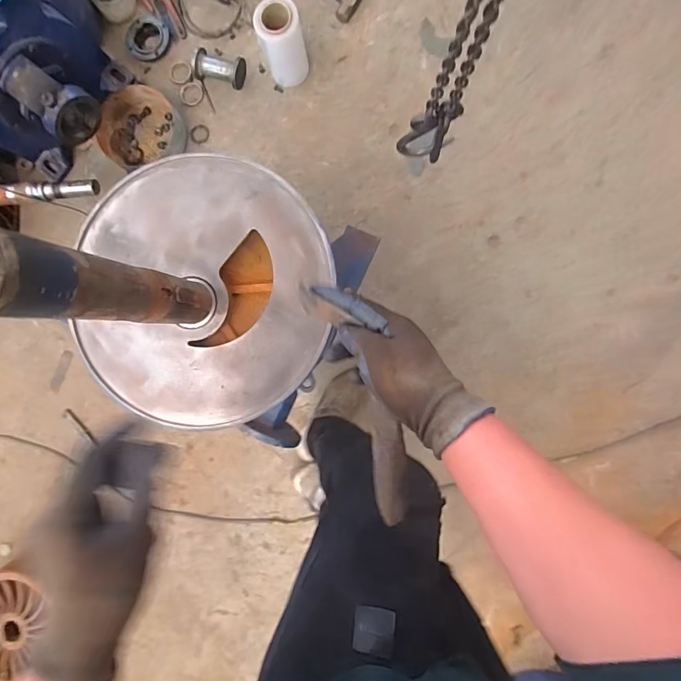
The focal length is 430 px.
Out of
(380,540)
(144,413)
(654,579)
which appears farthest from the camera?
(144,413)

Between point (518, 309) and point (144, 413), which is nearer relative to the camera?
point (144, 413)

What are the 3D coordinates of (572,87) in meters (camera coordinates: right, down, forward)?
(0.660, -0.733, 1.255)

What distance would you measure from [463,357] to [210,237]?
917 millimetres

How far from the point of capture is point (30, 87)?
0.96 m

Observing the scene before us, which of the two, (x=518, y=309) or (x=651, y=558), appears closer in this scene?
(x=651, y=558)

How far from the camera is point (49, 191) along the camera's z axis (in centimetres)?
112.8

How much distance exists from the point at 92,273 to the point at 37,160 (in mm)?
1379

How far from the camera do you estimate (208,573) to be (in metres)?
1.33

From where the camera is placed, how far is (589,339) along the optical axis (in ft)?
4.25

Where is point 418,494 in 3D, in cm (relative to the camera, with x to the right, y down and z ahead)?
(10.9, 21.9, 65.4)

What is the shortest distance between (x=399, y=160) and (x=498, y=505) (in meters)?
1.17

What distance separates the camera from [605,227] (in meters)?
1.28

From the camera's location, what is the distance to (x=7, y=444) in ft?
4.44

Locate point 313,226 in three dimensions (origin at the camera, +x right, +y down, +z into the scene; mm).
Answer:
(-42, -171, 623)

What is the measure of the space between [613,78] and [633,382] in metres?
0.86

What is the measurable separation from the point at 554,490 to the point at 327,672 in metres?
0.29

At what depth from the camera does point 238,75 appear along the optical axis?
1.23 meters

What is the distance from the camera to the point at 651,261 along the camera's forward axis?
4.217 ft

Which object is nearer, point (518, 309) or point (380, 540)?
point (380, 540)

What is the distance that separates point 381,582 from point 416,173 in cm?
112.3

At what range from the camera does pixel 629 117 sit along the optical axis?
4.119 feet

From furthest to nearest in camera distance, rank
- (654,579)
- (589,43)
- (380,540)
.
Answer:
1. (589,43)
2. (380,540)
3. (654,579)
